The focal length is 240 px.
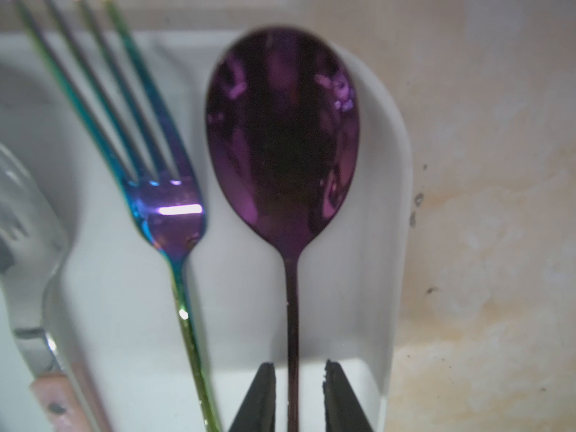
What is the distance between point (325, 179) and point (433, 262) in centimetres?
5.2

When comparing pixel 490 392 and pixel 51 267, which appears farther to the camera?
pixel 490 392

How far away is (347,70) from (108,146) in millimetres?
70

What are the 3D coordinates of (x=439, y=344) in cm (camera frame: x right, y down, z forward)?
(6.5, 5.1, 9.8)

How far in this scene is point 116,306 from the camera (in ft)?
0.30

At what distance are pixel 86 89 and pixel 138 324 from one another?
0.241ft

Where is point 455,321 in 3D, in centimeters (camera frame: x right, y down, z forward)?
(6.9, 4.1, 9.4)

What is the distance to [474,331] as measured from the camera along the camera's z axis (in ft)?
0.32

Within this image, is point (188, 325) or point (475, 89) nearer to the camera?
point (475, 89)

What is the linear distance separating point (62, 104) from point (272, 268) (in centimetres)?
7.4

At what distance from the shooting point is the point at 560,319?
0.311 ft

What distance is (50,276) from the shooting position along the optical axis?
8.4 cm

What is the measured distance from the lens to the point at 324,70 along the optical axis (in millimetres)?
64

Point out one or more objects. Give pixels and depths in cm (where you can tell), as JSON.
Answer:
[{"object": "white plastic tray", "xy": [386, 179]}, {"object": "iridescent rainbow fork", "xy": [166, 209], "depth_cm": 7.8}, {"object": "glossy purple metal spoon", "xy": [282, 127]}]

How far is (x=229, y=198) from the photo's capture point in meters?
0.07

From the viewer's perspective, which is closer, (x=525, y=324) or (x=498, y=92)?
(x=498, y=92)

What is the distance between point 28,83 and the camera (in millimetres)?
70

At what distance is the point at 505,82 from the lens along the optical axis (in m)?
0.07
